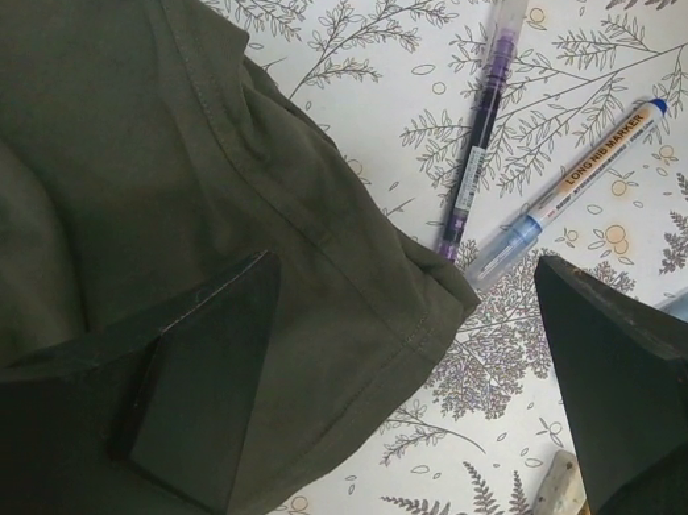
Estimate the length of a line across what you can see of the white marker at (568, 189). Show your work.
Real size: about 13.5 cm
Edge pixels: (471, 285), (661, 98)
Size in pixels = sqrt((661 - 471)^2 + (285 - 98)^2) = 267 px
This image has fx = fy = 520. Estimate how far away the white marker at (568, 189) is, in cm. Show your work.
Depth = focal length * real size / size in pixels = 520 * 13.5 / 267 = 26.3 cm
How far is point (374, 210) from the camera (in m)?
0.206
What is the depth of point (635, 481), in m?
0.085
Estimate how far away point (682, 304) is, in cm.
27.1
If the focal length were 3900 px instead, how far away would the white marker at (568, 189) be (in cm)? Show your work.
Depth = focal length * real size / size in pixels = 3900 * 13.5 / 267 = 197.2 cm
